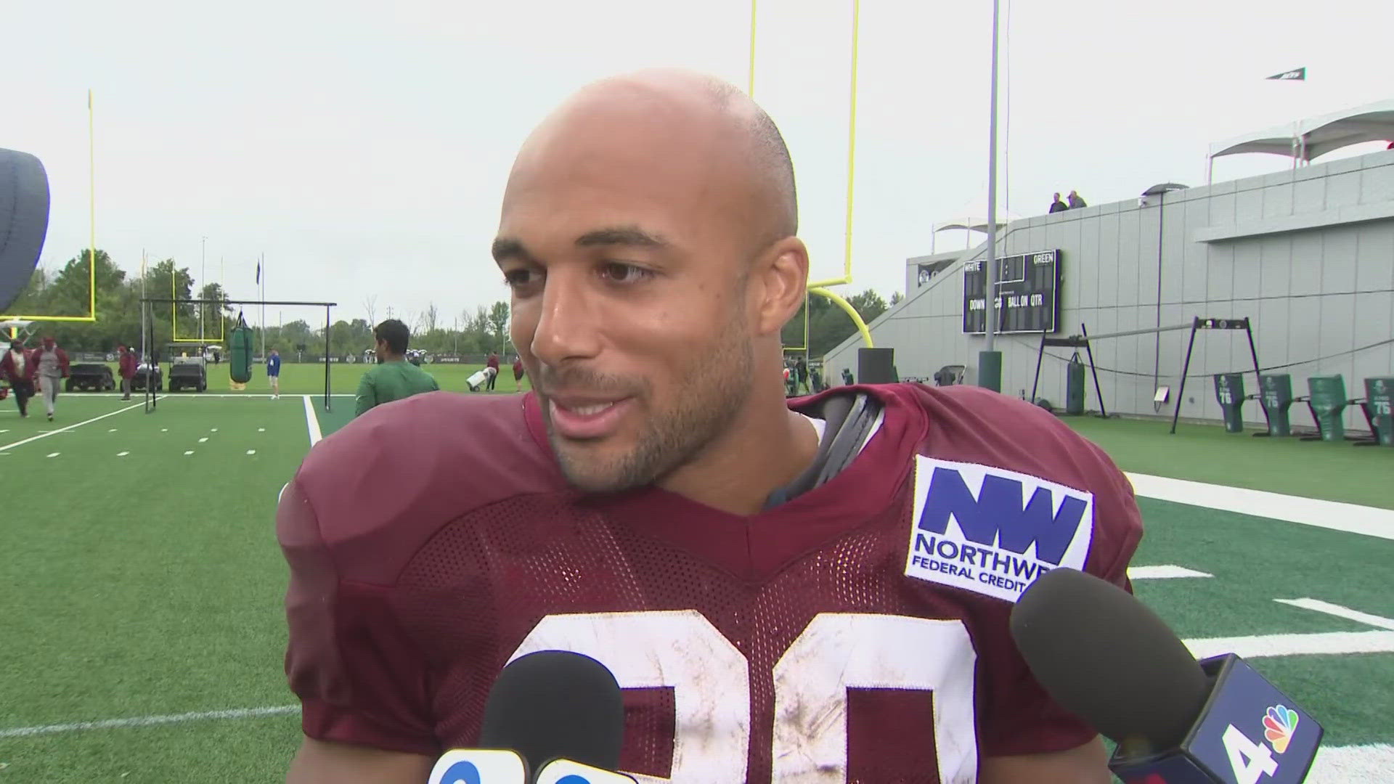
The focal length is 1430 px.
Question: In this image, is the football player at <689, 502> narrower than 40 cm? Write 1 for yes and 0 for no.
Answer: 0

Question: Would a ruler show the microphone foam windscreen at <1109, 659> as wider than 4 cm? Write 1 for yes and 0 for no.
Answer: 1

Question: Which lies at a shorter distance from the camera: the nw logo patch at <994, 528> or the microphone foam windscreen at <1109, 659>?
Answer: microphone foam windscreen

